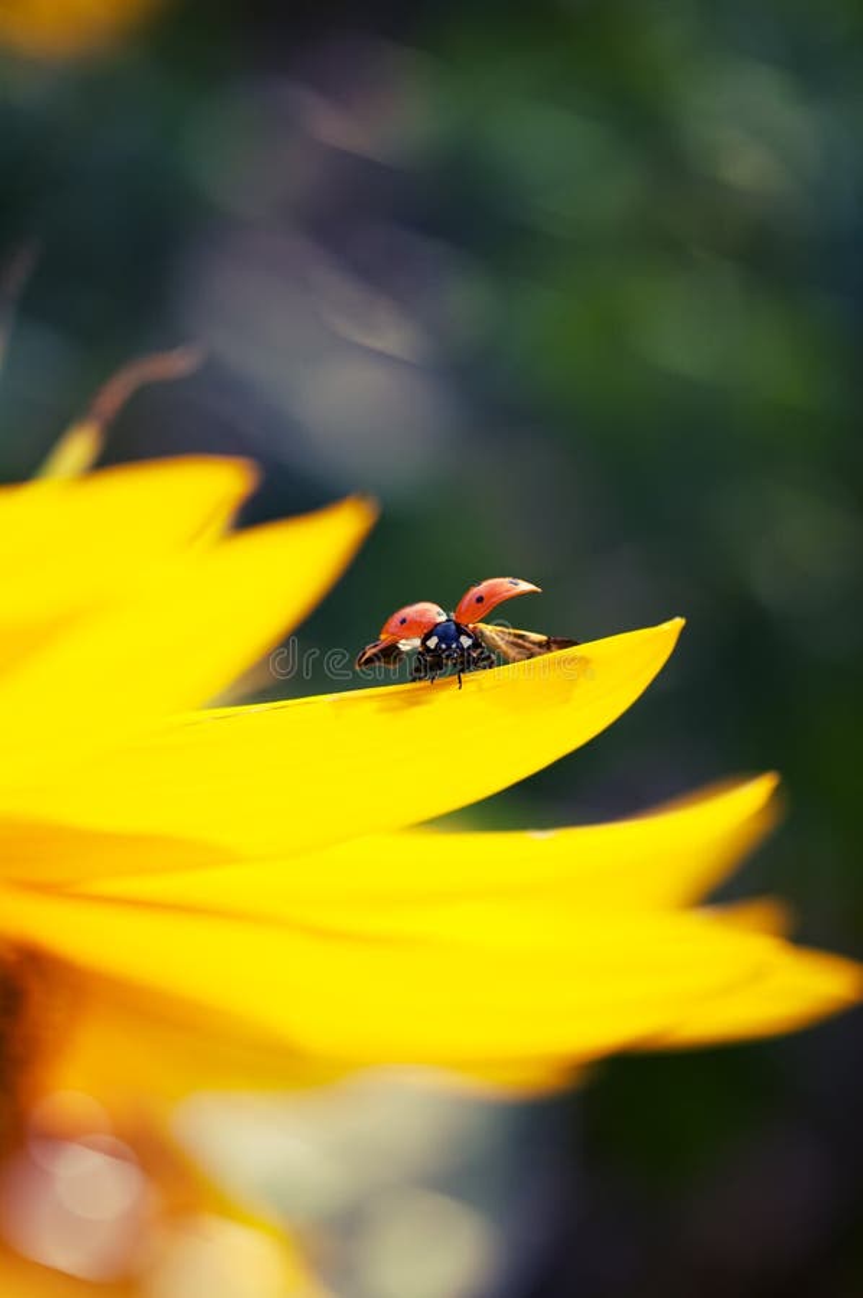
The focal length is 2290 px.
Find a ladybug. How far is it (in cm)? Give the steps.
Pixel: (458, 635)
Edges: (357, 655), (576, 641)
Size in the image = sqrt((576 - 357)^2 + (655 - 641)^2) = 219 px
Actual size ≈ 1.3 cm
Distance from the camera = focal length * actual size / size in the image = 2290 * 1.3 / 219 = 13.6 cm
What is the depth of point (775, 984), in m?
0.14
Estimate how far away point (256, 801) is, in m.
0.12
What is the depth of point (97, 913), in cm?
13.7
